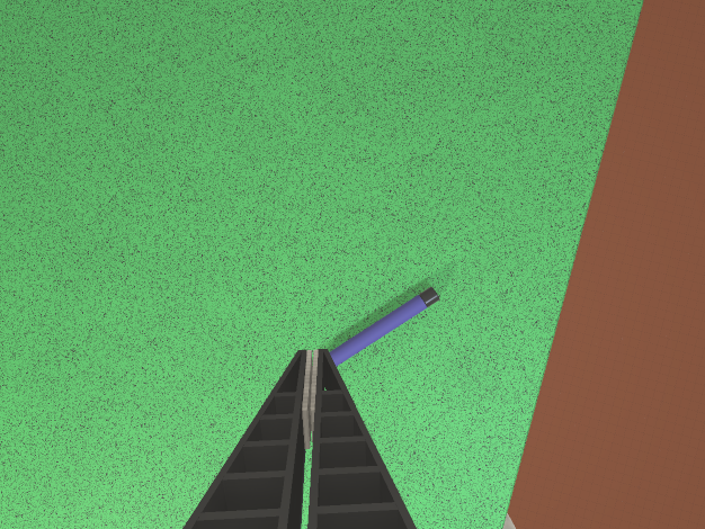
From this vantage point, how far off is the marker at (384, 325) in cm? No need to be exact. Return JSON. -> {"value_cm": 42}
How far away from the viewer does the point at (631, 181) sit in cm? No need to be exact. Return JSON. -> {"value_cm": 130}
The point at (639, 438) — depth in cm? No need to be exact. Return JSON. -> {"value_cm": 127}
Of the point at (311, 135) and the point at (703, 296), is the latter farther from the camera? Return JSON. -> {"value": true}
